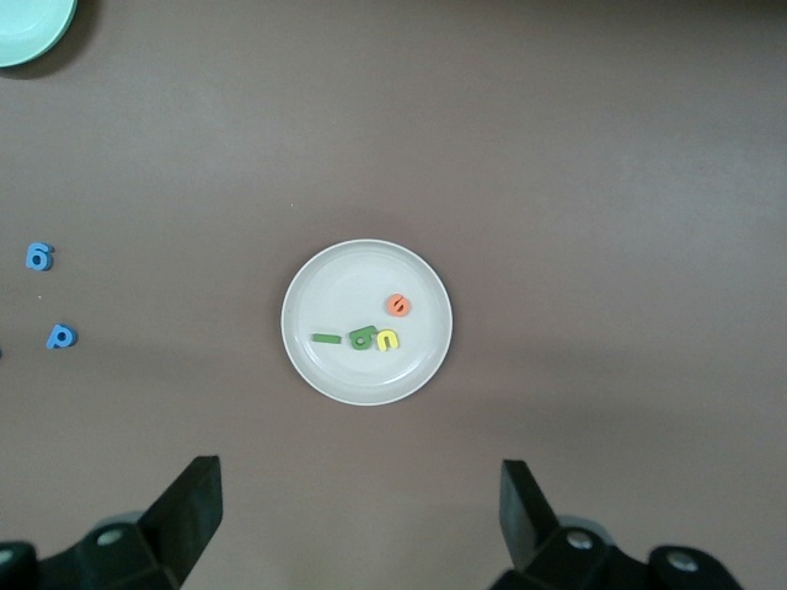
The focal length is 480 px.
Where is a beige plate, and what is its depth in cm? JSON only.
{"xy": [346, 277], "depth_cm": 56.4}
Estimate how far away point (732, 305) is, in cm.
57.7
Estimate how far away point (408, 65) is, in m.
0.53
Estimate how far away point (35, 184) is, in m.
0.55
